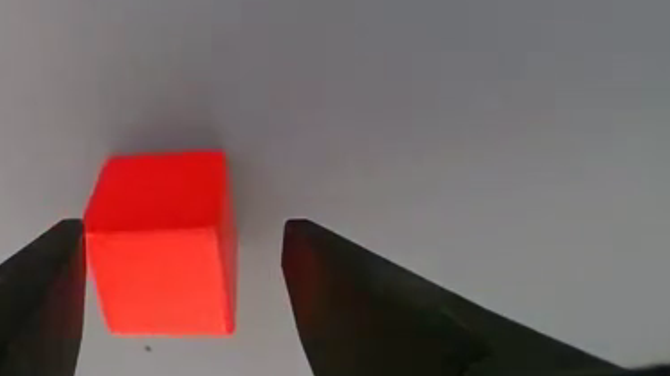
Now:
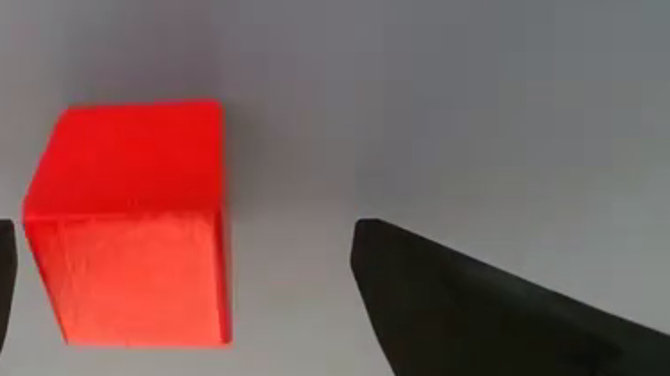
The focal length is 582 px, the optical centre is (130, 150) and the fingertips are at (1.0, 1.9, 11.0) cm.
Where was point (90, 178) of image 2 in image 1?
[129, 207]
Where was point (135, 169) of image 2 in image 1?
[161, 201]
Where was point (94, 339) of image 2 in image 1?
[132, 330]
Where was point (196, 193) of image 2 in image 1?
[205, 216]
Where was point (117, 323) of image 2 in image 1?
[149, 317]
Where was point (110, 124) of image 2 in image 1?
[143, 169]
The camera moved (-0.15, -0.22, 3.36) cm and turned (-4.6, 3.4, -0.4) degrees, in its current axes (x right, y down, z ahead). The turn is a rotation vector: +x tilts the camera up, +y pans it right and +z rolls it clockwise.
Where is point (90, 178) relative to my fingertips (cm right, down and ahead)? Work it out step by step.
Match in image 1: (129, 207)
Lens distortion: small
Corrected for the turn = (129, 207) rotated by (4.6, -3.4, 0.4) degrees = (94, 160)
Disparity in y = 160 - 178 = -18 px
Pixels from centre = 160 - 150 = 10 px
Depth = (focal length * move down - pixels from centre * move ahead) / disparity = (582 * (-0.22) - 10 * 3.36) / (-18) = (-128.04 - 33.6) / (-18) = -161.64 / (-18) = 9.0 cm
Right of the camera = (x - centre x) * depth / focal length = (90 - 130) * 9.0 / 582 = -0.6 cm
Down from the camera = (y - centre y) * depth / focal length = (178 - 150) * 9.0 / 582 = 0.4 cm
Offset = (right, down, depth) - fingertips = (-0.6, 0.4, 9.0) - (1.0, 1.9, 11.0) = (-1.6, -1.5, -2.0) cm
Between the fingers? no
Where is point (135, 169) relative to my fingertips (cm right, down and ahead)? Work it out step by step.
Match in image 1: (161, 201)
Lens distortion: small
Corrected for the turn = (161, 201) rotated by (4.6, -3.4, 0.4) degrees = (126, 154)
Disparity in y = 154 - 169 = -15 px
Pixels from centre = 154 - 150 = 4 px
Depth = (focal length * move down - pixels from centre * move ahead) / disparity = (582 * (-0.22) - 4 * 3.36) / (-15) = (-128.04 - 13.44) / (-15) = -141.48 / (-15) = 9.4 cm
Right of the camera = (x - centre x) * depth / focal length = (135 - 130) * 9.4 / 582 = 0.1 cm
Down from the camera = (y - centre y) * depth / focal length = (169 - 150) * 9.4 / 582 = 0.3 cm
Offset = (right, down, depth) - fingertips = (0.1, 0.3, 9.4) - (1.0, 1.9, 11.0) = (-0.9, -1.6, -1.6) cm
Between the fingers? no
